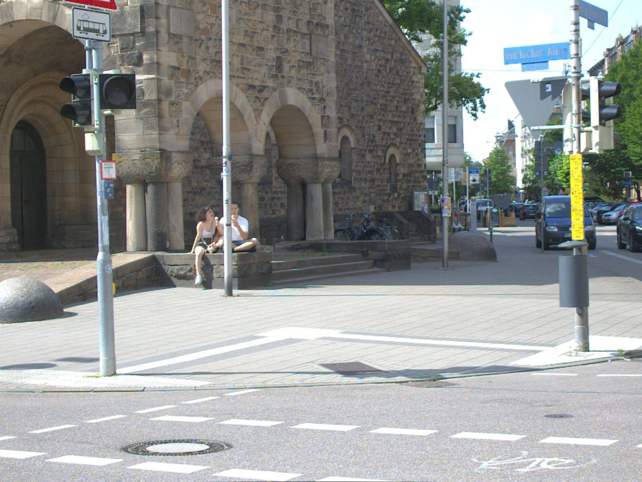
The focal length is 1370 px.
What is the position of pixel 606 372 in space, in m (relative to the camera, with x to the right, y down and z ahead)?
(2.99, 1.36, 14.43)

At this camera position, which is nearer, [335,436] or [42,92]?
[335,436]

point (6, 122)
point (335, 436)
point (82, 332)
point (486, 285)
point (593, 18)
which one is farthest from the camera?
point (6, 122)

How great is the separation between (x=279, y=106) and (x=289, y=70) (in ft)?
2.85

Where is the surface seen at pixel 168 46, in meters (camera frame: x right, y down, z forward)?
(-2.80, -3.54, 25.18)

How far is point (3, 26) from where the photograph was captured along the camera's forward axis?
89.0 ft

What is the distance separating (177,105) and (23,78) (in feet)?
18.5

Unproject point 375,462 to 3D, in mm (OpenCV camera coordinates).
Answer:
(351, 1428, 8917)

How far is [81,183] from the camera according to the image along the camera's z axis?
32.2 meters

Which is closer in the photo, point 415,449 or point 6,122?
point 415,449

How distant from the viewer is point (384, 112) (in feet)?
159

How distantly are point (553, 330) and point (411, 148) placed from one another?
35.3 m

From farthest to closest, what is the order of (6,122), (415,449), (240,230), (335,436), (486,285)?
(6,122), (486,285), (240,230), (335,436), (415,449)

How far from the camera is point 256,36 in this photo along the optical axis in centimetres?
2778

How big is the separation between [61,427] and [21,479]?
2.25 m

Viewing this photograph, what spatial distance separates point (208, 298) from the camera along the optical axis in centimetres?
2220

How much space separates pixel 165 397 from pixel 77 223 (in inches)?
788

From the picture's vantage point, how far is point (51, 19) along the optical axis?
89.2ft

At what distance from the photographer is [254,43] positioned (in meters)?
27.6

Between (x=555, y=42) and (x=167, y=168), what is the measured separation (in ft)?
34.9

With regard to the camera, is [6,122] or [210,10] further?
[6,122]

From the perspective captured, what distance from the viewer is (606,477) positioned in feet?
26.8

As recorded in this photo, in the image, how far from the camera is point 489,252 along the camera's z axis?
35106 mm
